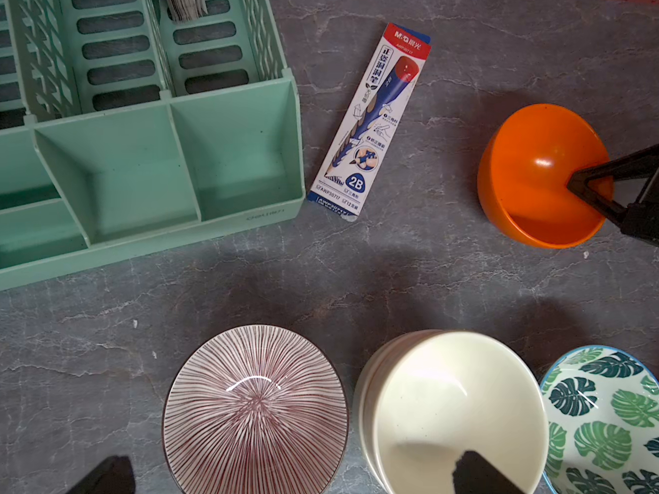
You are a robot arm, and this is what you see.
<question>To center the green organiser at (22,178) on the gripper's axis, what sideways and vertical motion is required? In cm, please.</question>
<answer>19 cm left and 4 cm up</answer>
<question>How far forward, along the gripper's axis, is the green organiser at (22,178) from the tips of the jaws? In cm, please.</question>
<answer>18 cm</answer>
